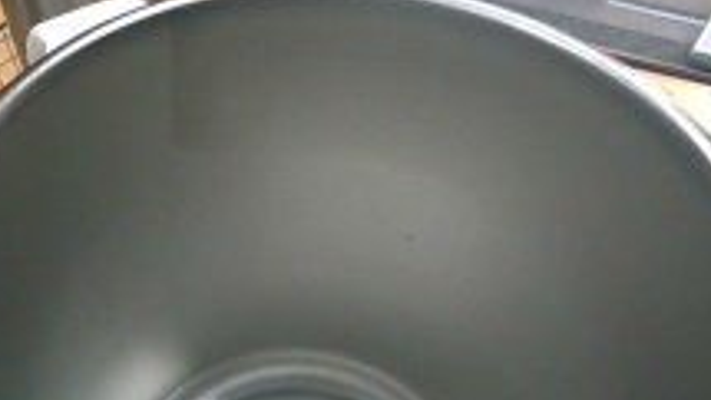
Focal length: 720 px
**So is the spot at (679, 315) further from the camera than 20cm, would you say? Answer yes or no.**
no

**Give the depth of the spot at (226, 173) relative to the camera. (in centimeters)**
Its depth is about 10.2cm.

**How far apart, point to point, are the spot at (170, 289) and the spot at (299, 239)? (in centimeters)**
The distance is about 2.1cm.

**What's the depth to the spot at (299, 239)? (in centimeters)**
The depth is 11.0cm.

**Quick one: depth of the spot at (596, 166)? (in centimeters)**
9.0cm, roughly.

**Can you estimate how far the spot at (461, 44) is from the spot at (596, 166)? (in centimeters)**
Looks like 2.2cm.

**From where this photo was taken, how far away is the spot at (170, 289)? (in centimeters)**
10.3cm from the camera.

